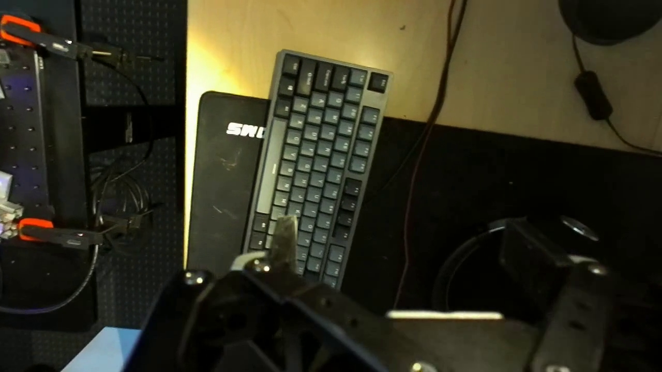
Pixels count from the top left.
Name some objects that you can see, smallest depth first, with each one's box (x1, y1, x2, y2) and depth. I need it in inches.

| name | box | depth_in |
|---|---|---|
| black headphones | [431, 215, 599, 311] | 16.7 |
| gray mechanical keyboard | [244, 50, 393, 288] | 17.0 |
| black inline cable switch | [575, 71, 613, 120] | 17.4 |
| black orange clamp | [0, 14, 162, 68] | 17.8 |
| black mouse pad | [187, 91, 269, 276] | 18.2 |
| black desk mat | [342, 119, 662, 313] | 18.9 |
| black pegboard | [0, 42, 52, 220] | 19.3 |
| black orange clamp | [18, 218, 104, 250] | 19.8 |
| black pegboard | [80, 0, 186, 106] | 45.2 |
| black pegboard | [0, 137, 183, 372] | 50.6 |

